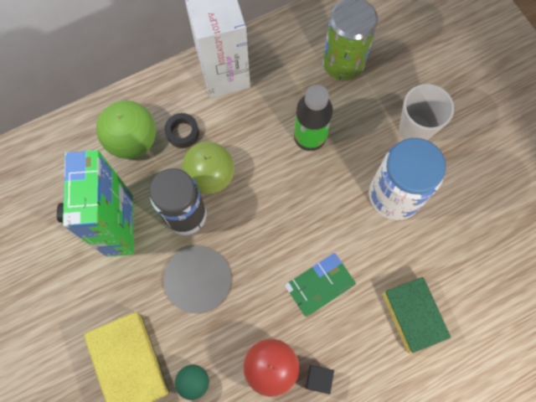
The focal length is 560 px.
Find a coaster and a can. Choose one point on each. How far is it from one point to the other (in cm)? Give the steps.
Coaster: pixel (197, 280), depth ≈ 78.6 cm
Can: pixel (349, 38), depth ≈ 76.7 cm
Difference in the image plane ≈ 39.2 cm
Depth difference = 78.6 - 76.7 = 1.9 cm
Distance = √(difference in the image plane² + depth difference²) = √(39.2² + 1.9²) = 39.2 cm
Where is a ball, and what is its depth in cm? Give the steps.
Position in the image: (192, 382)
Opposite edges: (175, 382), (208, 382)
Apparent size = 208 - 175 = 33 px
Actual size ≈ 4.2 cm
Distance = focal length · actual size / apparent size = 560 · 4.2 / 33 = 71.3 cm
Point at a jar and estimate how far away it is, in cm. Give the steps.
Position in the image: (177, 201)
Opposite edges: (157, 212), (198, 191)
Apparent size = √((198 - 157)² + (212 - 191)²) = 46 px
Actual size ≈ 5.8 cm
Distance = focal length · actual size / apparent size = 560 · 5.8 / 46 = 70.6 cm
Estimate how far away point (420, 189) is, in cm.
69.2
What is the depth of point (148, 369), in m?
0.727
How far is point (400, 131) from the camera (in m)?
0.843
